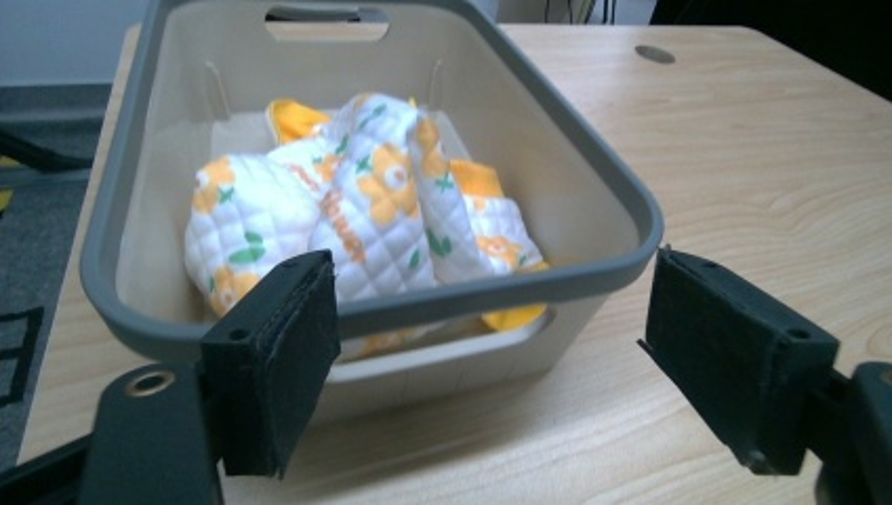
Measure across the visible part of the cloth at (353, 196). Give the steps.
Physical size: about 15.2 cm
Edges: (193, 213), (496, 182)
Size in pixels = sqrt((496 - 193)^2 + (213 - 182)^2) = 305 px
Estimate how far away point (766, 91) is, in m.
0.509
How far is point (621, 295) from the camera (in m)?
0.266
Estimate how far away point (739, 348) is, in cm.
7.3
